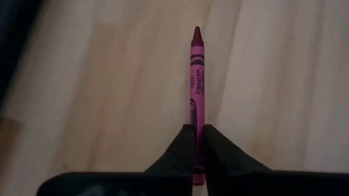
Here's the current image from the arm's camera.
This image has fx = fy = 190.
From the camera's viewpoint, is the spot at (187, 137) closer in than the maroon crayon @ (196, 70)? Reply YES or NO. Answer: YES
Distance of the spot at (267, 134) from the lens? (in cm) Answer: 11.9 cm
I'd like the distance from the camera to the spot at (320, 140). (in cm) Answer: 11.7 cm
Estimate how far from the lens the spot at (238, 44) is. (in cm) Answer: 13.0 cm
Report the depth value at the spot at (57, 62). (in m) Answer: 0.131 m
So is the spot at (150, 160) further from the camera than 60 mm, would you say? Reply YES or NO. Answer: YES
